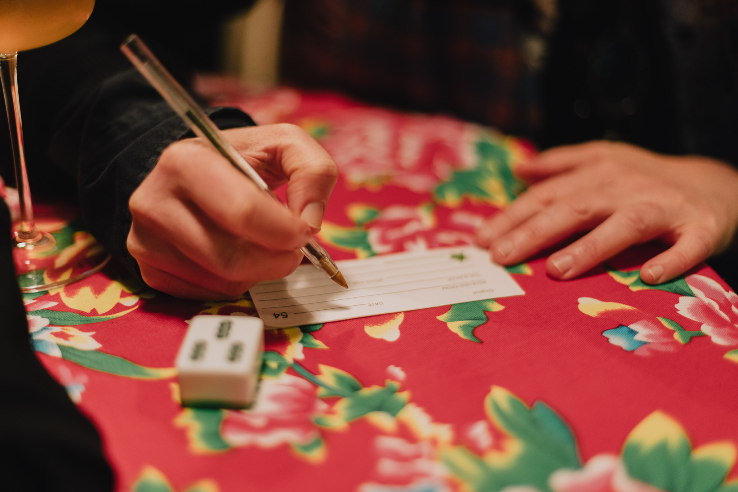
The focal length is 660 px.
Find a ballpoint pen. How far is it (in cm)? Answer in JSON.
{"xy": [213, 135], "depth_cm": 27.6}
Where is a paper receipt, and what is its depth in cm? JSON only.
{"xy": [382, 286], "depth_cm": 32.7}
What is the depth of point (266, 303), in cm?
30.8
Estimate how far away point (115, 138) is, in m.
0.338
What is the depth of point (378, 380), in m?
0.267
